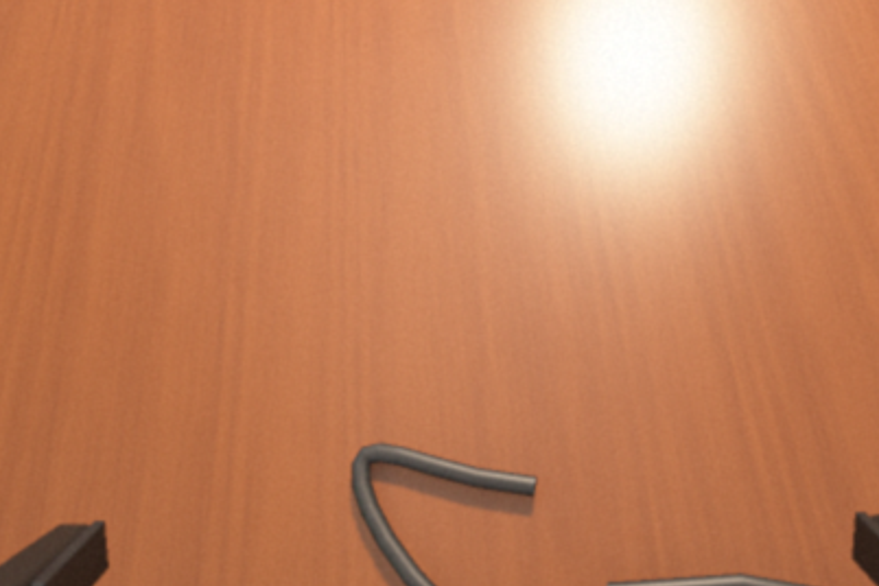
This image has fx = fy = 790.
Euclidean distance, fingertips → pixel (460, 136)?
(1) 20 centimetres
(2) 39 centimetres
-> (1) 20 centimetres
